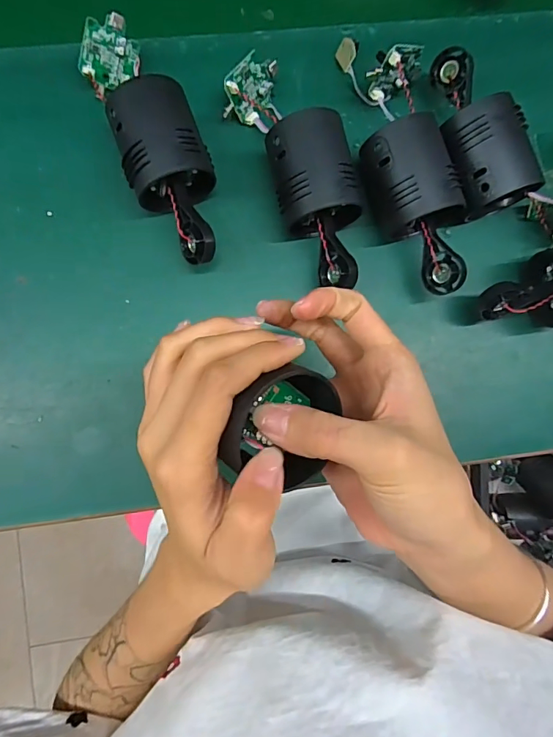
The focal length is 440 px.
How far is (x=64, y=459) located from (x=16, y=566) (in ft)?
2.98

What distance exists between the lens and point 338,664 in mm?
214

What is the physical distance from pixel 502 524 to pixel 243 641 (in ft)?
1.36

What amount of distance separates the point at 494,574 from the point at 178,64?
0.39 metres

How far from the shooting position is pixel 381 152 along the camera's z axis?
0.30 metres

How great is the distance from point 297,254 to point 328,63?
15.4 cm

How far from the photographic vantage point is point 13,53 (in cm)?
32.6

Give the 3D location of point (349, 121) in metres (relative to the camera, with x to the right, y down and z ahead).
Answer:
(0.057, -0.192, 0.345)

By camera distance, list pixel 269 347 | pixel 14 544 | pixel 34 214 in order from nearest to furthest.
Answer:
1. pixel 269 347
2. pixel 34 214
3. pixel 14 544

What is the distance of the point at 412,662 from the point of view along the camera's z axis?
0.20m

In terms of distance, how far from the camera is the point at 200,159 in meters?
0.29

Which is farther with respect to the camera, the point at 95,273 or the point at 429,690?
the point at 95,273

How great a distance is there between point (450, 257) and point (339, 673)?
0.26 m

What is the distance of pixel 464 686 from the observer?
0.19 m

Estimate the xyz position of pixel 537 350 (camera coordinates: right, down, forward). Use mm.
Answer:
(202, -14, 344)

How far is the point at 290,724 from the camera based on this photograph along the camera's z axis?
200mm

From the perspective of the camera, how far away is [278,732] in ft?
0.65

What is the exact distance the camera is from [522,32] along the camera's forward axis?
36.7 cm

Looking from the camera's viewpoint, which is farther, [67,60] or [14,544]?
[14,544]

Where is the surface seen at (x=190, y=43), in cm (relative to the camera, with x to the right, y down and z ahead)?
(-6.6, -25.0, 34.2)

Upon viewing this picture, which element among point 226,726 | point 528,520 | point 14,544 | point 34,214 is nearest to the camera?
point 226,726

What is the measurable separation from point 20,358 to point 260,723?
0.27m

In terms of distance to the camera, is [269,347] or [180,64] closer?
[269,347]
